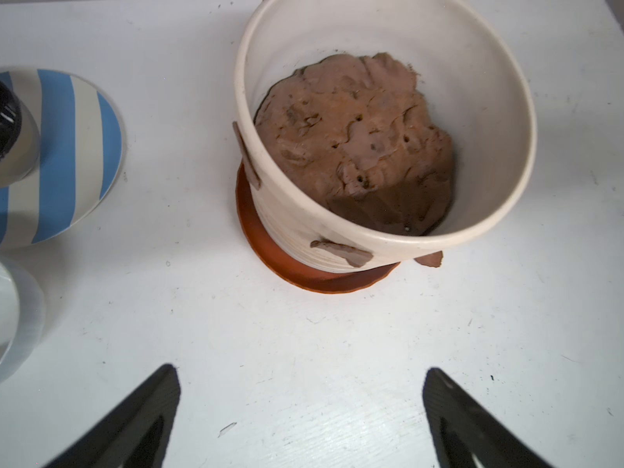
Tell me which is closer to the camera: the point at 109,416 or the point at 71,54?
the point at 109,416

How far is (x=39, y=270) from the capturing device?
0.260 m

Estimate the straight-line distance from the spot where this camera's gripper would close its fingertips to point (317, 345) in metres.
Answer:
0.205

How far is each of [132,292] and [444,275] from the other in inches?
14.14

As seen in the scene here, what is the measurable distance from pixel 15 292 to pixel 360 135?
0.986 feet

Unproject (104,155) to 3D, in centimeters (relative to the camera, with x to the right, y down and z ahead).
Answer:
(-23.9, -8.5, 29.1)

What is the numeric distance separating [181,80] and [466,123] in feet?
1.106

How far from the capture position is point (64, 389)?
0.243 m

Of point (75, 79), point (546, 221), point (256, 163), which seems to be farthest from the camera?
point (546, 221)

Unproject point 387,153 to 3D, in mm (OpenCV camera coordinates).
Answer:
(65, -65, 229)

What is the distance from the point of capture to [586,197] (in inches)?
15.73

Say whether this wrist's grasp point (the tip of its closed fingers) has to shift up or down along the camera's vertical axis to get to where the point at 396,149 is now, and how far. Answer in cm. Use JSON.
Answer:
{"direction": "up", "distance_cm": 11.8}

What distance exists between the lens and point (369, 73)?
24.3 cm

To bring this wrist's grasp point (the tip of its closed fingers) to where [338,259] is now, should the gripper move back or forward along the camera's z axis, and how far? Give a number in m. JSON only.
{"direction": "forward", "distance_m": 0.102}

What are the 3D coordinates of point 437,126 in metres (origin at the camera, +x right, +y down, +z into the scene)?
(0.124, -0.100, 0.262)

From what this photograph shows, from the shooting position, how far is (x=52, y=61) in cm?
31.1

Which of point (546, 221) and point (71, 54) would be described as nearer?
point (71, 54)

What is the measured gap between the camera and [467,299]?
0.331 meters

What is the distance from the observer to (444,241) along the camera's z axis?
0.486 feet

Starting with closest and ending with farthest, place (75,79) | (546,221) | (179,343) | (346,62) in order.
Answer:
(346,62) < (179,343) < (75,79) < (546,221)

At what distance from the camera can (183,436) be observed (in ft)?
0.825

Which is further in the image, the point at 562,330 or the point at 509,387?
the point at 562,330

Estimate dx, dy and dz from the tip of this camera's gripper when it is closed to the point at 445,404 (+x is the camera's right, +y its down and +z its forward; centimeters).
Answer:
(4.6, 0.2, -1.0)

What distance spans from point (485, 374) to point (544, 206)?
0.784 feet

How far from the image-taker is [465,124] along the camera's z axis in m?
0.235

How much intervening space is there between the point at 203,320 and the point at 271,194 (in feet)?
0.605

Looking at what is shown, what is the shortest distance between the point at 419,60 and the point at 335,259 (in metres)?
0.190
